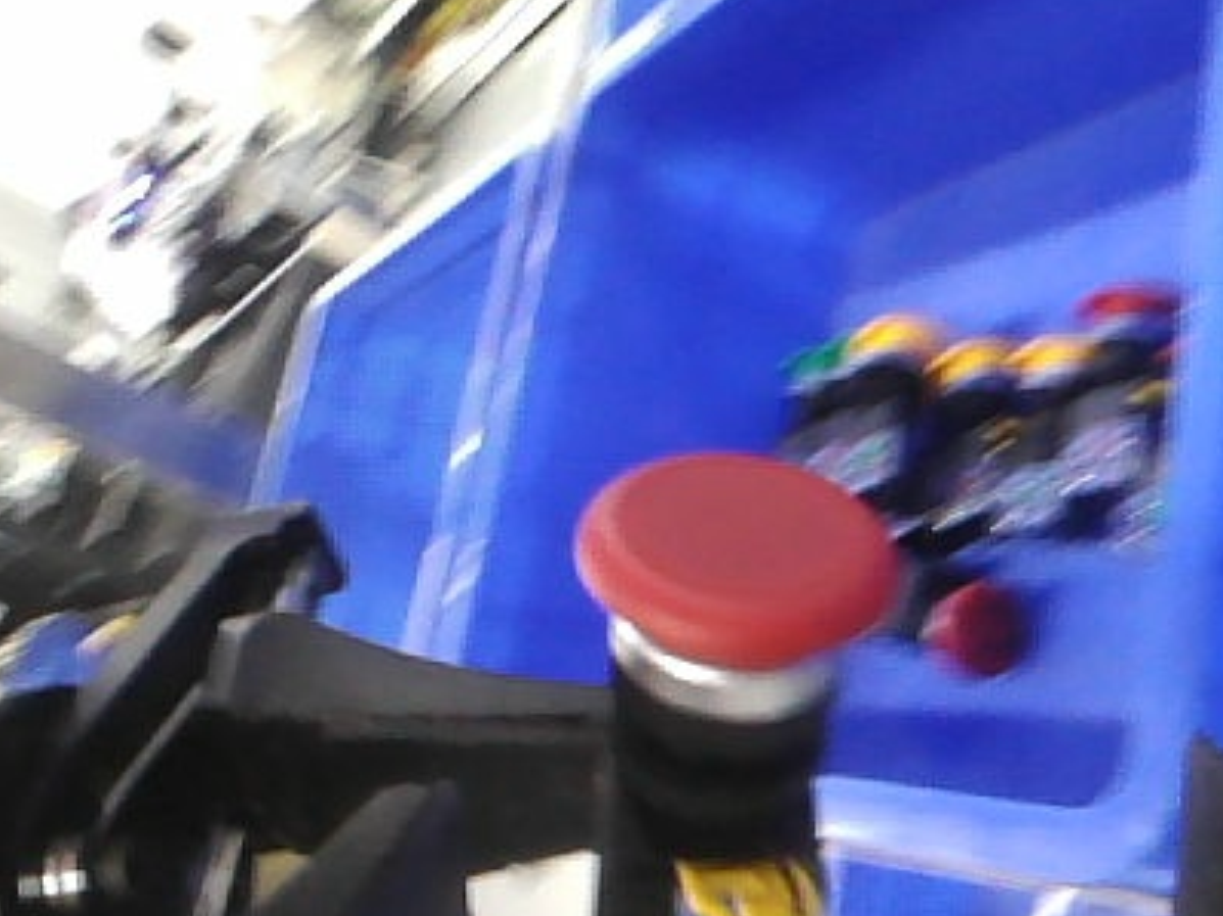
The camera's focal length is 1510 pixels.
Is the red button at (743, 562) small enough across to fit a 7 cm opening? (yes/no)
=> Yes
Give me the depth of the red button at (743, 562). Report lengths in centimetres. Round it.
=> Approximately 17 cm
